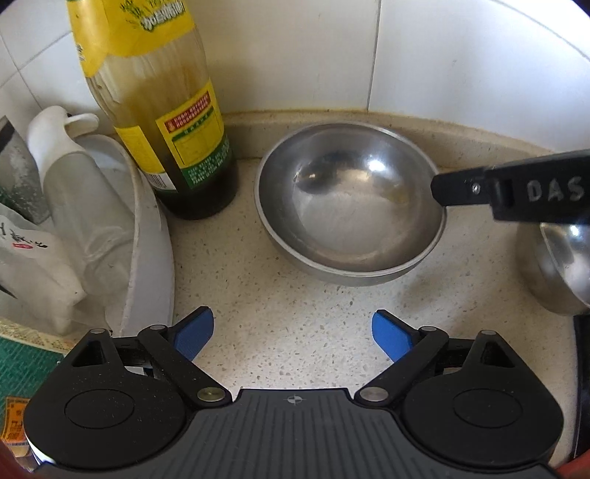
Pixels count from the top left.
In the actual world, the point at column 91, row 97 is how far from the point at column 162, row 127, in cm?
About 14.1 cm
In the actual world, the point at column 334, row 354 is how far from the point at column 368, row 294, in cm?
About 4.8 cm
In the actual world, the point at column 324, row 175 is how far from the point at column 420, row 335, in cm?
About 13.3 cm
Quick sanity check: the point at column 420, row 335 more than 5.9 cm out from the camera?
Yep
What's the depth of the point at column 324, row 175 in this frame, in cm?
About 19.3 cm
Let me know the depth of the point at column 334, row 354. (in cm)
About 17.0 cm
